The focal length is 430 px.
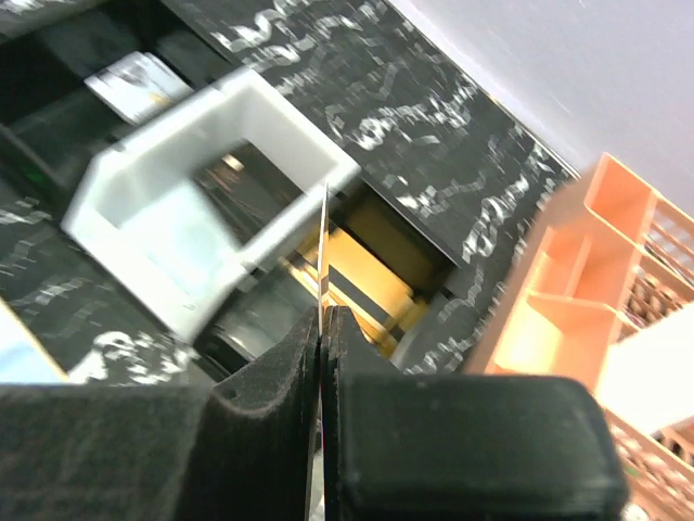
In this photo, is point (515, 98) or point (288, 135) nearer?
point (288, 135)

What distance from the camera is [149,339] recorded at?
1.048ft

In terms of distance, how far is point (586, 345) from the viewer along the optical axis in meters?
0.36

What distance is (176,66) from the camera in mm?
392

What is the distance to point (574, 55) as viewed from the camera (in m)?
0.47

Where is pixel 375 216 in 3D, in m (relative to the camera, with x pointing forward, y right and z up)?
(0.353, 0.023, 0.040)

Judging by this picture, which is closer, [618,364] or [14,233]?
[14,233]

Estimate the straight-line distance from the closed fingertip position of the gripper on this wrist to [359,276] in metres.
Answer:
0.23

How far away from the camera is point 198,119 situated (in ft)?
1.05

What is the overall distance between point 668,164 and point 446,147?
257 mm

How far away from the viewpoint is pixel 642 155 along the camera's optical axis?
1.625 ft

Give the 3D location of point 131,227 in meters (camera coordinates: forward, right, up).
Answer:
(0.341, -0.174, 0.030)

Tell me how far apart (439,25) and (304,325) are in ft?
1.80

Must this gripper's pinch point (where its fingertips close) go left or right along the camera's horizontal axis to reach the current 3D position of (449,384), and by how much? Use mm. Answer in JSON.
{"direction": "right", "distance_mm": 16}

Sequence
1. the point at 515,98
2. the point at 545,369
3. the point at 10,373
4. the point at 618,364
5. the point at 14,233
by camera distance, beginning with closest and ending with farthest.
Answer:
the point at 10,373 → the point at 14,233 → the point at 618,364 → the point at 545,369 → the point at 515,98

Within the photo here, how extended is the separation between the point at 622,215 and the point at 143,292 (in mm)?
458

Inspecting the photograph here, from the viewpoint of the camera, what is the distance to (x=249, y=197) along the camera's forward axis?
0.37m

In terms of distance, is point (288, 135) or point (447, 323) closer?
point (288, 135)

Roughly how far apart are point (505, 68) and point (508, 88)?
0.02m

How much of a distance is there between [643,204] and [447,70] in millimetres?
273

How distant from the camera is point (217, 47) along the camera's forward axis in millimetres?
344

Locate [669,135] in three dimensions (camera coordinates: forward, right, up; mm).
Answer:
(464, 354, 142)

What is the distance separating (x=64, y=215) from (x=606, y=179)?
48.8 centimetres

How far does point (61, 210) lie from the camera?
0.30m

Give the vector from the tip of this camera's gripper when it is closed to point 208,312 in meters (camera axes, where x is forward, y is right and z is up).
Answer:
(0.135, -0.085, -0.015)

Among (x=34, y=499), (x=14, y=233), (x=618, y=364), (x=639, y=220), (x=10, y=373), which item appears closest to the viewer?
(x=34, y=499)

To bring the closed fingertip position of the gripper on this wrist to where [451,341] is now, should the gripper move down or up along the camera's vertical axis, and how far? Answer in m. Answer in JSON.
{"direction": "down", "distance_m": 0.054}
